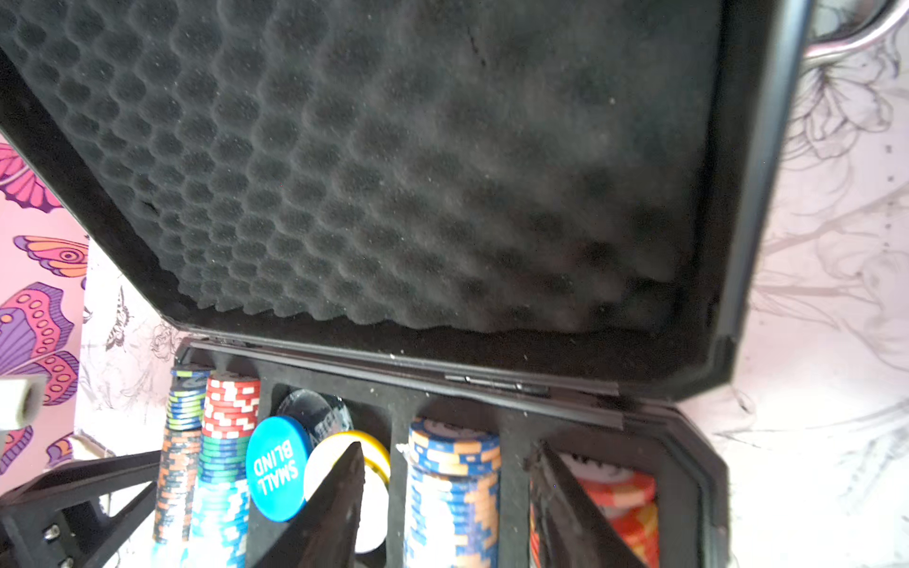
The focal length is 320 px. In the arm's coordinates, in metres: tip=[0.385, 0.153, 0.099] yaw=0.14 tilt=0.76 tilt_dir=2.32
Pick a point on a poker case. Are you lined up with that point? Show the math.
Poker case: at (582, 389)
Going straight down, the gripper lands at: (487, 431)
Error right in the picture ≈ 0.034 m
Error up in the picture ≈ 0.017 m
Picture right, in the arm's axes = (cos(yaw), sin(yaw)) = (cos(0.14), sin(0.14)) = (0.990, 0.140)
Picture up, in the arm's axes = (-sin(yaw), cos(yaw)) = (-0.140, 0.990)
Move = error right × picture right + error up × picture up = 0.034 × (0.990, 0.140) + 0.017 × (-0.140, 0.990) = (0.031, 0.022) m
Goal = tip + move = (0.385, 0.153) + (0.031, 0.022) = (0.416, 0.175) m
Distance to move = √(0.031² + 0.022²) = 0.038 m
Lined up (within 0.02 m)? 0.038 ≥ 0.02, so no
